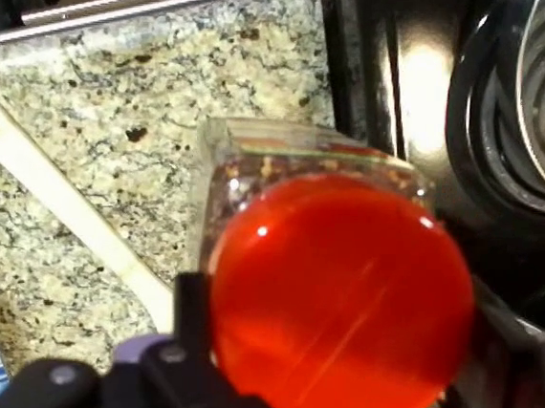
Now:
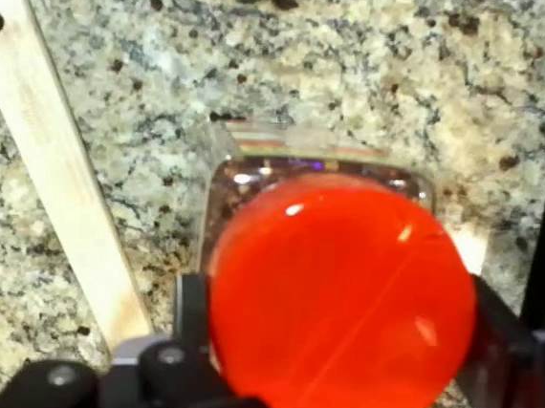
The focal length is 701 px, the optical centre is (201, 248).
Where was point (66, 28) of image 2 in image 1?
[28, 113]
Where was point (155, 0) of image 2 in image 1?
[71, 82]
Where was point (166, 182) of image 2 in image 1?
[115, 176]
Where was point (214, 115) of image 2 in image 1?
[128, 132]
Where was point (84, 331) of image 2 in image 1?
[102, 269]
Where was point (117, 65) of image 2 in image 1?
[63, 123]
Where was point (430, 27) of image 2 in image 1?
[231, 43]
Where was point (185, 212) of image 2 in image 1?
[133, 190]
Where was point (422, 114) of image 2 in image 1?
[244, 92]
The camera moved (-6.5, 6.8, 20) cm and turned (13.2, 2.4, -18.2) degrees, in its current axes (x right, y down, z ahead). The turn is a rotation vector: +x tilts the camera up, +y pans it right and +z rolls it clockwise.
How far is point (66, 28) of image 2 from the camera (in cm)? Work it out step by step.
In image 1: (28, 113)
Lens distortion: small
Corrected for the turn = (28, 113) rotated by (-13.2, -2.4, 18.2) degrees = (27, 222)
Shift in y = 222 - 28 = 194 px
Pixels from centre = 222 - 248 = -26 px
Depth = (focal length · move down - pixels from centre · move ahead) / shift = (701 · 6.8 - (-26) · 20) / 194 = (4766.8 - (-520)) / 194 = 5286.8 / 194 = 27.3 cm
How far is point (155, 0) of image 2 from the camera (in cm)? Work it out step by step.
In image 1: (71, 82)
Lens distortion: small
Corrected for the turn = (71, 82) rotated by (-13.2, -2.4, 18.2) degrees = (78, 208)
Shift in y = 208 - 0 = 208 px
Pixels from centre = 208 - 248 = -40 px
Depth = (focal length · move down - pixels from centre · move ahead) / shift = (701 · 6.8 - (-40) · 20) / 208 = (4766.8 - (-800)) / 208 = 5566.8 / 208 = 26.8 cm
